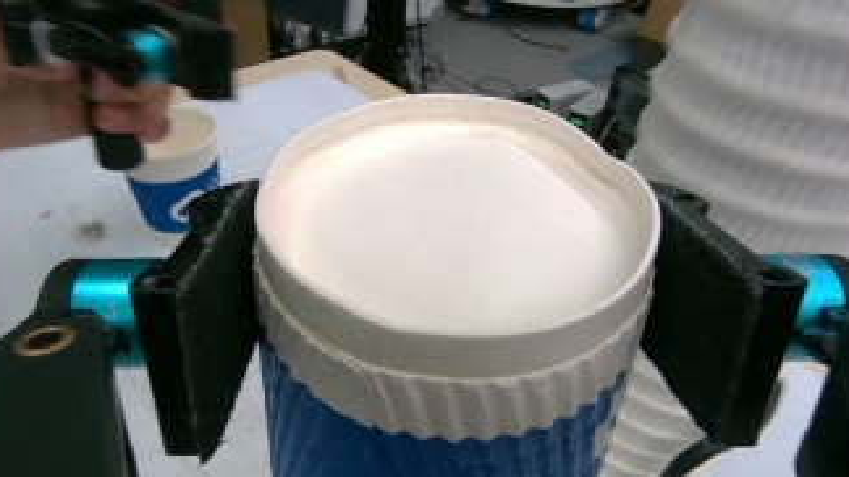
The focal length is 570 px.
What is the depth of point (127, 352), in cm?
8.1
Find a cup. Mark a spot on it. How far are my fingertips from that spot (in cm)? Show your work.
Where the fingertips would meet: at (440, 284), depth ≈ 11.2 cm
Cup: at (459, 224), depth ≈ 8.7 cm
Forward = object depth - fingertip depth = 8.7 - 11.2 = -2.5 cm
Right of the fingertips ≈ 0.1 cm
Down from the fingertips ≈ -1.1 cm
Total distance = √(forward² + right² + down²) = √((-2.5)² + 0.1² + (-1.1)²) = 2.7 cm
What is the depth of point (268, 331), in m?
0.09
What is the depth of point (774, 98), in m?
0.14
